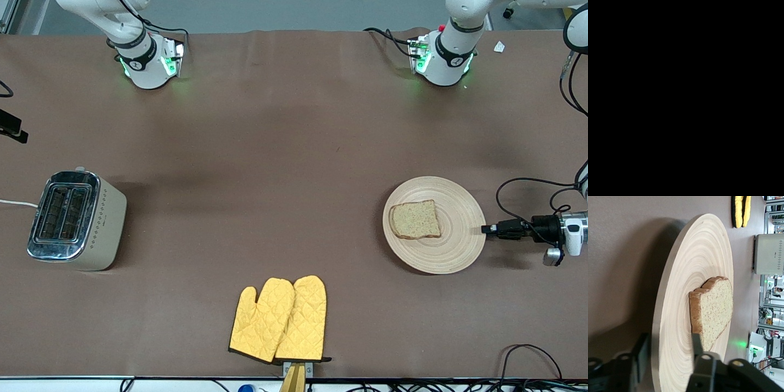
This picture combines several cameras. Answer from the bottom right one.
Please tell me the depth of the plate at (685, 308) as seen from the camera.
26.8 centimeters.
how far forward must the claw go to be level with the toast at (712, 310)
15.3 centimeters.
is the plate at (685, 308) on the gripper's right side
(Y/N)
Y.
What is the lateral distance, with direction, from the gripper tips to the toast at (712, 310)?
6.4 centimeters right.
